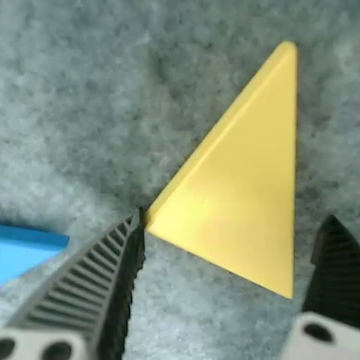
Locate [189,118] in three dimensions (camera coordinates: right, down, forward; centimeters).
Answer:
(0.3, -1.7, 9.5)

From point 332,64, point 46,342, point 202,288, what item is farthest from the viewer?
point 202,288

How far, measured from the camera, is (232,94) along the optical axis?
0.092 meters

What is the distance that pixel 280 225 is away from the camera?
0.359 ft

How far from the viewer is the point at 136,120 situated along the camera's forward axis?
0.094 metres

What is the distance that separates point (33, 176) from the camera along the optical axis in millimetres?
100

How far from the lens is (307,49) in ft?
0.285

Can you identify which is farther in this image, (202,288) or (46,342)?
(202,288)

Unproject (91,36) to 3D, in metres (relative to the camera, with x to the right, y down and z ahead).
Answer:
(-0.021, -0.034, 0.080)

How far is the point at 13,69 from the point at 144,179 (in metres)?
0.046

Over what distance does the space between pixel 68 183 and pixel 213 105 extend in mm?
49

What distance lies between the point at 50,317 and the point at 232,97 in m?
0.071

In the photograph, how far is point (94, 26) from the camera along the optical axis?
7.9cm

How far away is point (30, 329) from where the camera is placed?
7.4 centimetres

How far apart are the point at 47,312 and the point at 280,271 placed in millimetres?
77

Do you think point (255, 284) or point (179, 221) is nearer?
point (179, 221)

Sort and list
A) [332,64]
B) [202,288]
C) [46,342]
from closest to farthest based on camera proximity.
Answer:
[46,342]
[332,64]
[202,288]

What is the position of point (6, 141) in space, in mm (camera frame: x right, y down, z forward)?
(-47, -10, 92)

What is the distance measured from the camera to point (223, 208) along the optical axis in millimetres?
105

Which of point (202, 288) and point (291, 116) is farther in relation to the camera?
point (202, 288)

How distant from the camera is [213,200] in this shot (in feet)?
0.338

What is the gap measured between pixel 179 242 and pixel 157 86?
0.050 meters

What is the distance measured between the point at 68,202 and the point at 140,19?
2.31 inches
